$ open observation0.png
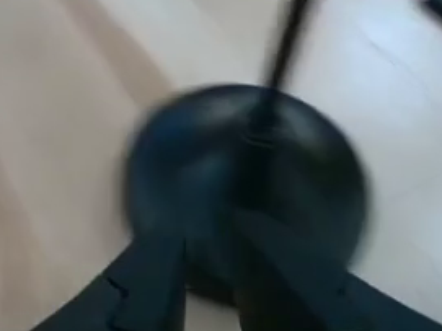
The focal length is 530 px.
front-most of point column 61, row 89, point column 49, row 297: point column 49, row 297
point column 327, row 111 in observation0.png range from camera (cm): 17.9
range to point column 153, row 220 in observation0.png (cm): 13.6
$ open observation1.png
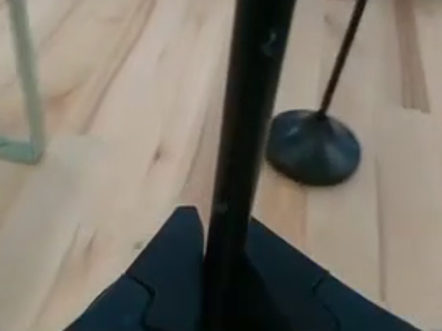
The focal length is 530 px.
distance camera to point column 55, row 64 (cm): 42.3
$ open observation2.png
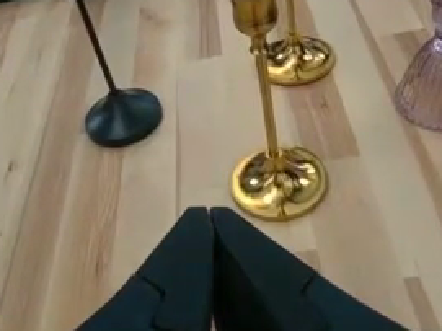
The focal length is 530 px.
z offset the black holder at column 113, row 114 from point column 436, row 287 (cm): 13.2
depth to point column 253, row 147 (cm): 42.0
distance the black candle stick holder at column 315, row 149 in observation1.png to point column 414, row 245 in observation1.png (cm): 8.6
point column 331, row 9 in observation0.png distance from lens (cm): 21.1
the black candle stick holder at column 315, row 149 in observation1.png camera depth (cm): 37.0
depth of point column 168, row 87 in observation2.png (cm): 49.4
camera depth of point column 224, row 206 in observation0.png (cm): 13.9
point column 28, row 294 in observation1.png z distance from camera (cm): 28.2
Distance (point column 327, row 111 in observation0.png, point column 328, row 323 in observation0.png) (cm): 12.3
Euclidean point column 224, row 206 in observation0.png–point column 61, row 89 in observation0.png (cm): 7.1
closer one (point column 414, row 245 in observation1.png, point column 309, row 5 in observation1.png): point column 414, row 245 in observation1.png
